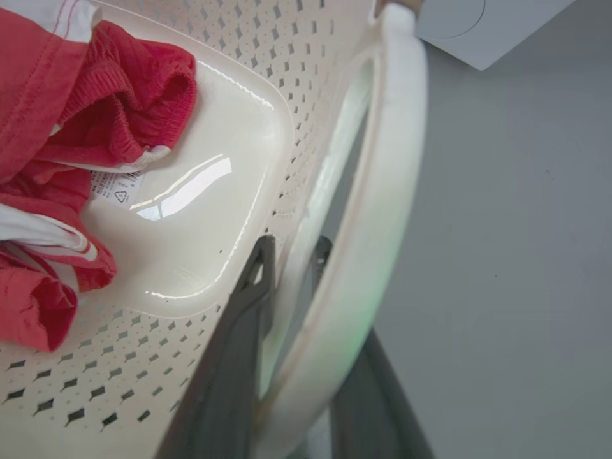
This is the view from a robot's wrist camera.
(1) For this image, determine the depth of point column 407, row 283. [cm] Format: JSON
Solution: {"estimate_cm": 34.1}
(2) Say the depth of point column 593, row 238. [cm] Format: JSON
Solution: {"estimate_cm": 43.7}
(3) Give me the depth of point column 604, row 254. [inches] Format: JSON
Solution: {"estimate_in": 17.2}
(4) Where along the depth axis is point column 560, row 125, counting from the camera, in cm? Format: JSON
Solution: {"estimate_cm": 44.6}
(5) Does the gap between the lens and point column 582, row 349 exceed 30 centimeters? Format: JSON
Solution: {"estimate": true}
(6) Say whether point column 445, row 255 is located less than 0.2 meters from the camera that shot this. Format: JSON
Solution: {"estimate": false}
